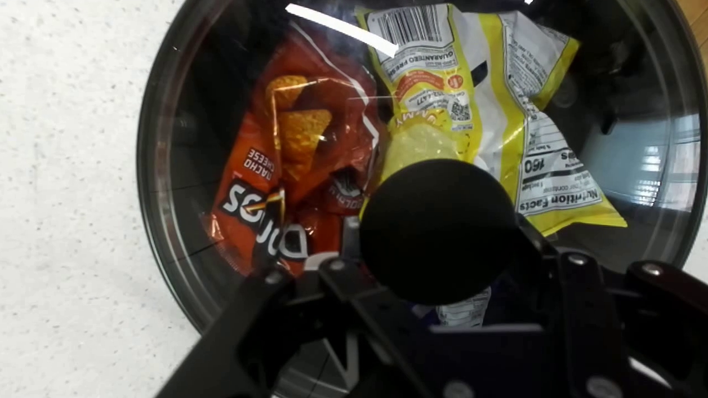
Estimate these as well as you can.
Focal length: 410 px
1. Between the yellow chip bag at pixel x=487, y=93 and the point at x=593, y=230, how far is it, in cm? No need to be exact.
13 cm
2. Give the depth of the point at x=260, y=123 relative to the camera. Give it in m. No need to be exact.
0.22 m
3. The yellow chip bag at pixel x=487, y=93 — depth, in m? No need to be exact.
0.19 m
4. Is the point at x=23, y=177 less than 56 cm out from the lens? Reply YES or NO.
YES
